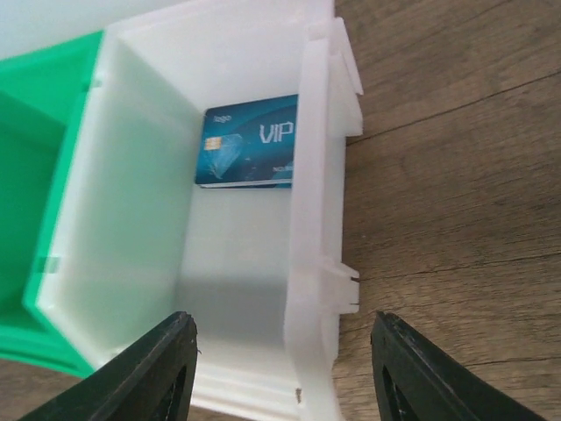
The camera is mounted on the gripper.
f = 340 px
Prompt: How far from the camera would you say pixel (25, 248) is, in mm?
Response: 241

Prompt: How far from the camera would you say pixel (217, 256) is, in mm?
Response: 202

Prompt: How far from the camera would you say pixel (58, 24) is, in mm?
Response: 282

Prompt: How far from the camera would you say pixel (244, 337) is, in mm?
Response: 186

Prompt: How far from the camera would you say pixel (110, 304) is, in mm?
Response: 164

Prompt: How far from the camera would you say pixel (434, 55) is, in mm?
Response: 189

